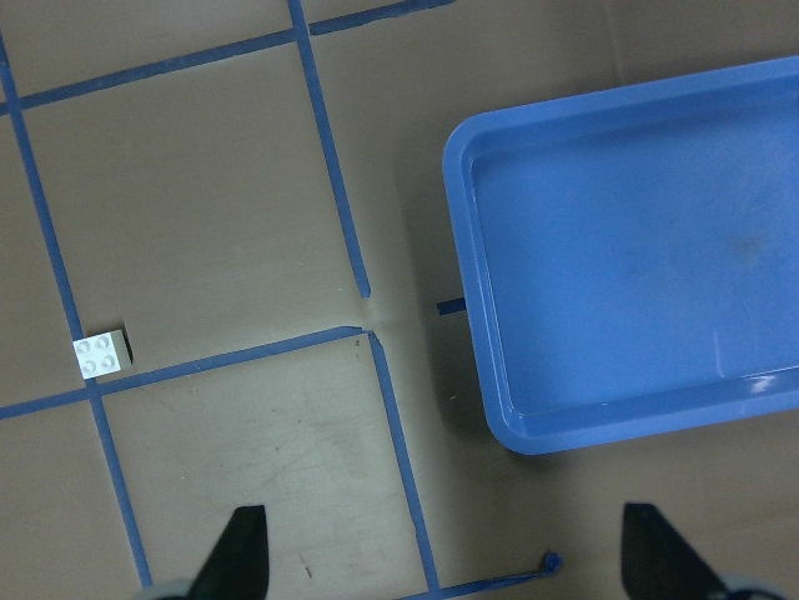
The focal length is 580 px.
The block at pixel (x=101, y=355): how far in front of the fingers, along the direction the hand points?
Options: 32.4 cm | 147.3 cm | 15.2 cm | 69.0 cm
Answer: 32.4 cm
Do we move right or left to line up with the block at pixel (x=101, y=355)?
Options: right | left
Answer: left
